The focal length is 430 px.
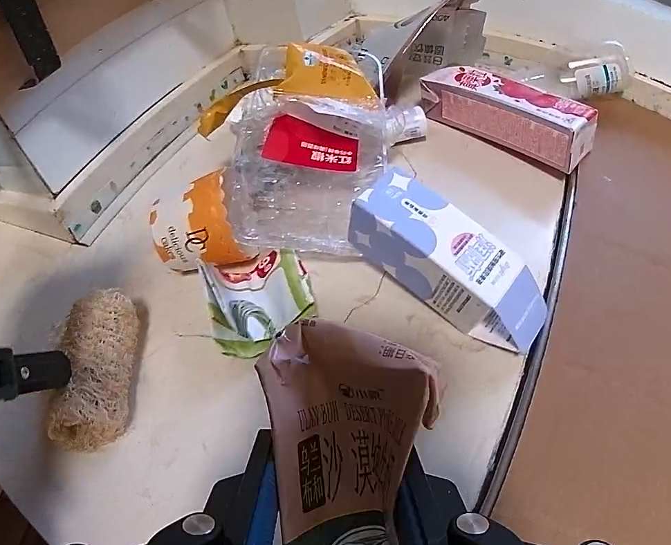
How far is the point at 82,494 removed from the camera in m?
0.184

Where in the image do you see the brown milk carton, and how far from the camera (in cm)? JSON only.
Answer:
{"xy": [348, 455], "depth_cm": 9.4}

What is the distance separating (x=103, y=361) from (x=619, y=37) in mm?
526

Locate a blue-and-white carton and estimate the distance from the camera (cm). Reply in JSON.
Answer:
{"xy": [444, 261], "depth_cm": 19.8}

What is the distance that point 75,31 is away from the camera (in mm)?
241

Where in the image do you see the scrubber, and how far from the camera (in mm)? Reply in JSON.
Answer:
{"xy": [99, 371], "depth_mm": 199}

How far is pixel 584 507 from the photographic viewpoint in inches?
5.84

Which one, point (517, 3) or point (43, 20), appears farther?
point (517, 3)

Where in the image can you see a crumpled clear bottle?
(306, 178)

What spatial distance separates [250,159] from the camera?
259 mm

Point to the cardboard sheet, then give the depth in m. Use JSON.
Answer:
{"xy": [645, 296], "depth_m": 0.210}

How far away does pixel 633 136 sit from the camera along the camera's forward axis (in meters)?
0.307

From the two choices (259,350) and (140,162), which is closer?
(259,350)

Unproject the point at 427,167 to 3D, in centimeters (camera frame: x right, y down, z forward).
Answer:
(6.7, -7.8, 30.5)

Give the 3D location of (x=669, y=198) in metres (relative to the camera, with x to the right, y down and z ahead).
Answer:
(0.257, -0.069, 0.257)

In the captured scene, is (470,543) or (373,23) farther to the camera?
(373,23)

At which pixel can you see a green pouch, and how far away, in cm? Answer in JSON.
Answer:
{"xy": [259, 301], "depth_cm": 23.7}

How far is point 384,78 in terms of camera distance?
0.317 meters

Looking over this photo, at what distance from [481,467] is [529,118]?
0.776 feet

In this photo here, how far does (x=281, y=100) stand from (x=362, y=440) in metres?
0.222

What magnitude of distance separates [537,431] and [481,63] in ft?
1.273

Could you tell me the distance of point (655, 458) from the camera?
15.4 centimetres

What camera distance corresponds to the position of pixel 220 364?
22.3 centimetres
